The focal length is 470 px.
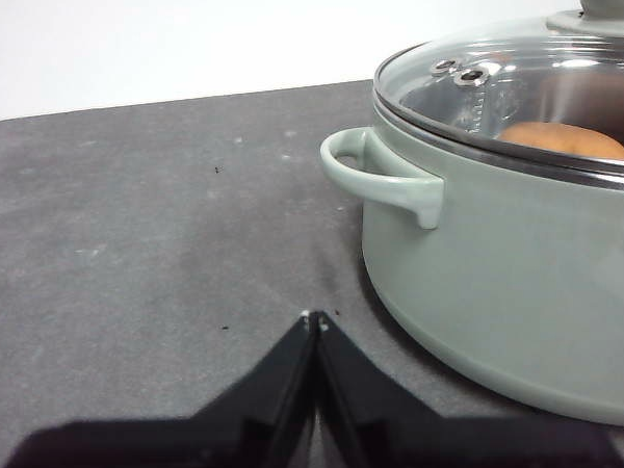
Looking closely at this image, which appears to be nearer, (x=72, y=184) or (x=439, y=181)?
(x=439, y=181)

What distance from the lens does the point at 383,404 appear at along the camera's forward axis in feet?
0.271

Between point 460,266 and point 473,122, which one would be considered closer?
point 460,266

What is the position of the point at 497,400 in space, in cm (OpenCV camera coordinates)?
(9.6, 8.6, 24.5)

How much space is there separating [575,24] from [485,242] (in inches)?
4.92

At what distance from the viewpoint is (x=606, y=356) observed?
18.3 centimetres

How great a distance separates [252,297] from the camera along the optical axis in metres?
0.324

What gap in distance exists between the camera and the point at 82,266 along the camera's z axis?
0.364 metres

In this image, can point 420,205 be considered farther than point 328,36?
No

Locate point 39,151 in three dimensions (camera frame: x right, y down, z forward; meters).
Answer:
(-0.328, -0.099, 0.572)

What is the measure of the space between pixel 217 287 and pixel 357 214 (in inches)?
5.57

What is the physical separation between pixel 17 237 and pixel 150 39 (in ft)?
1.282

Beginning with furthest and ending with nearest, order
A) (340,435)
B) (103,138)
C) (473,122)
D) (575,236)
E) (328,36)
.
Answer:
(328,36)
(103,138)
(473,122)
(575,236)
(340,435)

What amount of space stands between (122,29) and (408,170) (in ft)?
1.979

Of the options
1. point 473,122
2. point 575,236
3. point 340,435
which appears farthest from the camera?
point 473,122

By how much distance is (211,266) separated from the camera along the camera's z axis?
35.7 centimetres

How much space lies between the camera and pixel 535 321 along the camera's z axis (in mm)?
192

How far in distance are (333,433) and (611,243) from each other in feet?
0.413

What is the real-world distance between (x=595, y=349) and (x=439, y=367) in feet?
0.311

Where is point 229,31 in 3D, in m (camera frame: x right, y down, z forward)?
(-0.121, -0.297, 0.696)

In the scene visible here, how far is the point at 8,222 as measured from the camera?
428 millimetres

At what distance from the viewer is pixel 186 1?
0.661 m

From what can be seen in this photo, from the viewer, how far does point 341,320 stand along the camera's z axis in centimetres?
30.1
